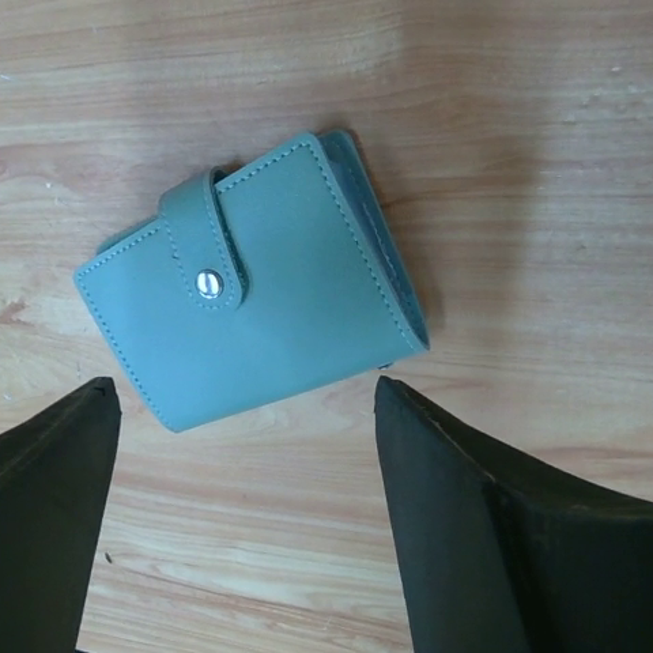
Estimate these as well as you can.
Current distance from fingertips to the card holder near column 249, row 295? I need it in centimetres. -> 5.0
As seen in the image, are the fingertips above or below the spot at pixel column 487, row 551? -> above
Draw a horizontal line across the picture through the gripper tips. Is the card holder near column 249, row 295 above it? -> yes
